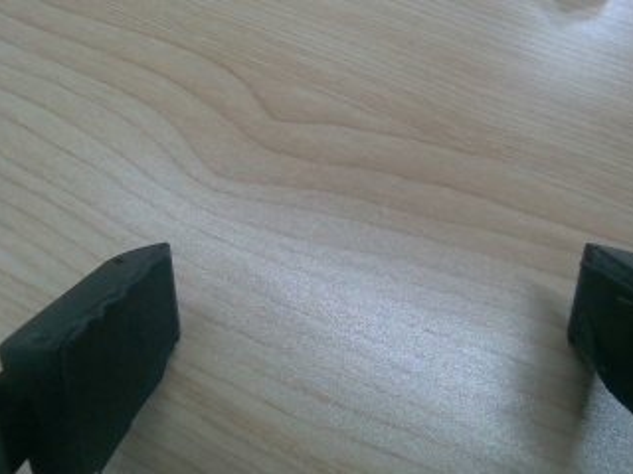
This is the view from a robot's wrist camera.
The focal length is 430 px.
[INFO] the point at (432, 182) distance from lens (metres): 0.115
[INFO] the point at (444, 26) z-depth (metres): 0.145
[INFO] the point at (319, 105) depth (from camera) (metres): 0.130
[INFO] d(the point at (444, 26), the point at (161, 253)) (metres): 0.122
[INFO] nearer of the point at (161, 253) and the point at (78, 184): point at (161, 253)
[INFO] farther from lens, the point at (394, 346) or the point at (84, 324): point at (394, 346)
